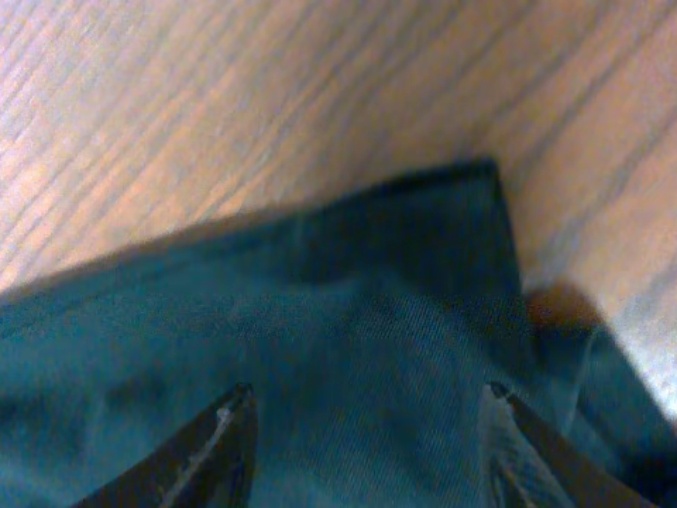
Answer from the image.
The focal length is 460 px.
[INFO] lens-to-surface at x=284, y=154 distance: 5.3 in
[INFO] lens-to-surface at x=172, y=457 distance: 2.6 in
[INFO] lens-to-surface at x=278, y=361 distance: 5.4 in
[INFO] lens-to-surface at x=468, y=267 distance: 4.6 in
